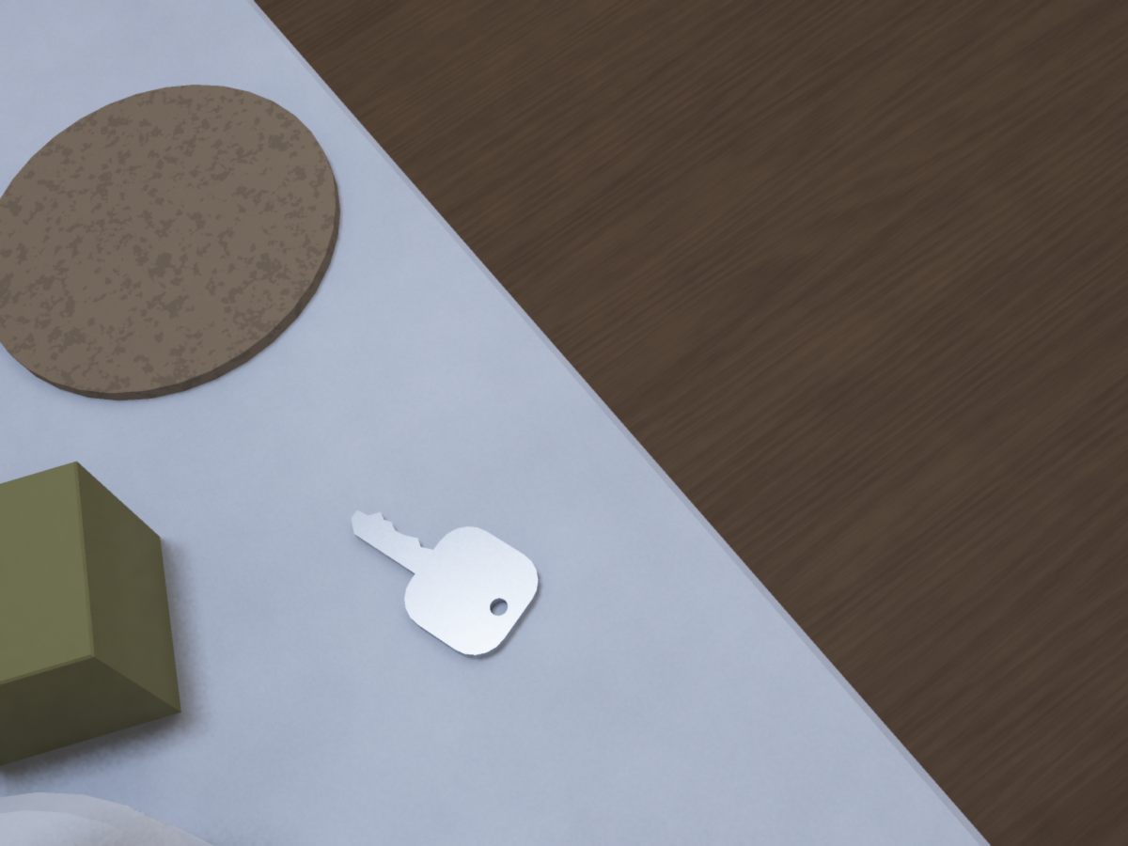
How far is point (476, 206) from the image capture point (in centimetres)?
143.4

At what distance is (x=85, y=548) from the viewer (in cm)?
25.3

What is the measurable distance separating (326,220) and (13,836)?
0.161m

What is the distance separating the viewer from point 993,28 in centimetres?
145.0

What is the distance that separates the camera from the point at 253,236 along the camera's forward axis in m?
0.329

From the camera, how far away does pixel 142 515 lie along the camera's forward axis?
30.2 cm

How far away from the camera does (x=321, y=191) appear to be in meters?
0.333

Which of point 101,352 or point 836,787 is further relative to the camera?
point 101,352

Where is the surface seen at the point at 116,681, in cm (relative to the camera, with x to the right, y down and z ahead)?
(-8.7, 5.0, 25.5)

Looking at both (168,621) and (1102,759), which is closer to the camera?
(168,621)

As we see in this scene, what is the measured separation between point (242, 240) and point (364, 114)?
48.65 inches

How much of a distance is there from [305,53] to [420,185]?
26.0cm

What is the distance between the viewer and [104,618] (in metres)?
0.252

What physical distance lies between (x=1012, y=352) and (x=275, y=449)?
42.96 inches

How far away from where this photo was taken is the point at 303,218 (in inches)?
12.97

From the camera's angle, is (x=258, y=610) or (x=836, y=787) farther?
(x=258, y=610)

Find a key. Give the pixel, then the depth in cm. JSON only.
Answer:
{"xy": [459, 584], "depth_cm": 28.1}

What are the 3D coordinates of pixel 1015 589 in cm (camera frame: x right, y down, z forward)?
(40.3, 14.9, 116.6)
